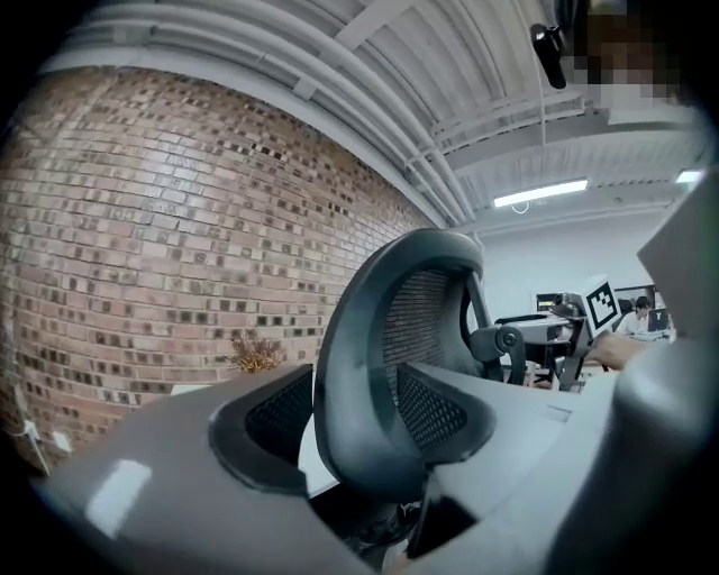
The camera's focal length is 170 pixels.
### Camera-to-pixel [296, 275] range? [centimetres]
~84.6 cm.

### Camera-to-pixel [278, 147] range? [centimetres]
~77.5 cm.

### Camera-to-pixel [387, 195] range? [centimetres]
~150.1 cm.

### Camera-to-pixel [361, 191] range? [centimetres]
~124.6 cm.

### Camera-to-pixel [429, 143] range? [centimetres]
~117.2 cm.

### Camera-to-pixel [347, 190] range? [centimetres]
~114.5 cm.

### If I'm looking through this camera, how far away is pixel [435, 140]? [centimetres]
~124.1 cm.

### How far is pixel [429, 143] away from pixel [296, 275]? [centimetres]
~156.7 cm.

